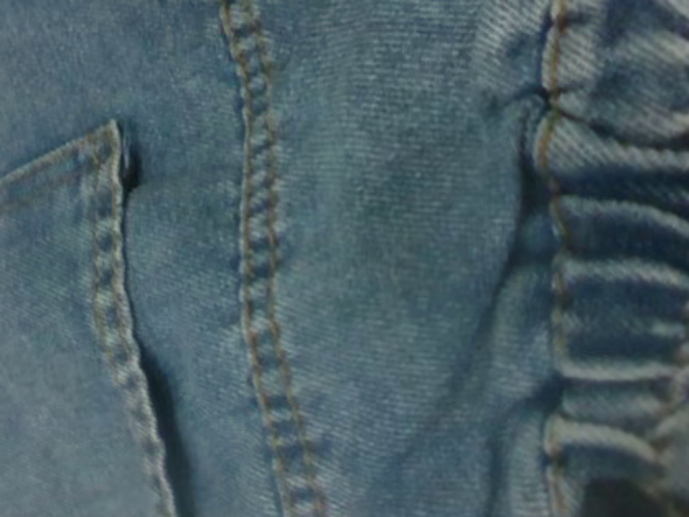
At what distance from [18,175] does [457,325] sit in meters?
0.114

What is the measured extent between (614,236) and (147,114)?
9.8 centimetres

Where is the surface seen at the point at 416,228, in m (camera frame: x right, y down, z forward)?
(0.010, -0.004, 0.145)

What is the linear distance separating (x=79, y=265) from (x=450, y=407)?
89 mm

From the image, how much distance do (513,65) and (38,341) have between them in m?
0.123

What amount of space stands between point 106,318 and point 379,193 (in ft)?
0.240

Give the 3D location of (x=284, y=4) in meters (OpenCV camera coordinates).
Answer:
(-0.010, -0.042, 0.167)

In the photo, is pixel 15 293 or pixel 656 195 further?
pixel 15 293

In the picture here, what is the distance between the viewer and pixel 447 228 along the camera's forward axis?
14.2 cm

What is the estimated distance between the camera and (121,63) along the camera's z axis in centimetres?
19.3

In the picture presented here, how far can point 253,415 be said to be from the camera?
0.164m

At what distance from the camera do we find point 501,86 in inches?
5.38

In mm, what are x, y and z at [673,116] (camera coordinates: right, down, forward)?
(39, -17, 123)

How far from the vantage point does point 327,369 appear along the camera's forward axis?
15.3cm

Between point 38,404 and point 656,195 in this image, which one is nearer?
point 656,195

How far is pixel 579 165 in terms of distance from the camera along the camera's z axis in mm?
129

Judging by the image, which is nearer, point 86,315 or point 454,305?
point 454,305

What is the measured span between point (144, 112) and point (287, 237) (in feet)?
0.160

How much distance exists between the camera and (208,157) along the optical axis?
0.182 meters

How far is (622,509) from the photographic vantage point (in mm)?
117

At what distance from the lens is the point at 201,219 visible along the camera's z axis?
17.5 centimetres
